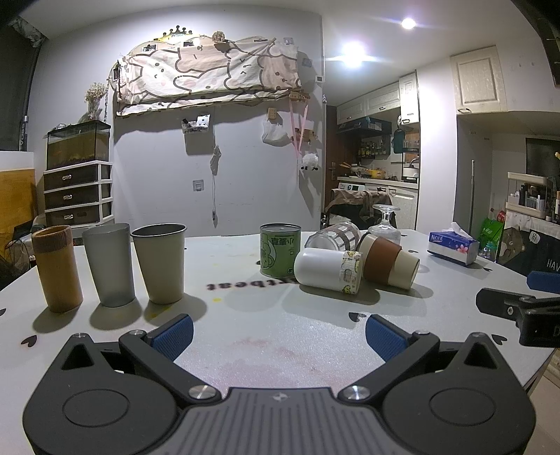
**From where this photo was taken, how far away is the green metal can located at (280, 249)?**
Close to 43.1 centimeters.

**So how far away from us is the grey foam-topped table located at (280, 336) in this picture?**
The depth is 28.4 centimeters.

**Tell me if the blue-and-white cardboard tissue box located at (453, 247) is nearer to the camera than 70 centimeters. (Y/N)**
Y

**How far is the point at (289, 61) from where the picture was taken?**
Approximately 105.9 centimeters.

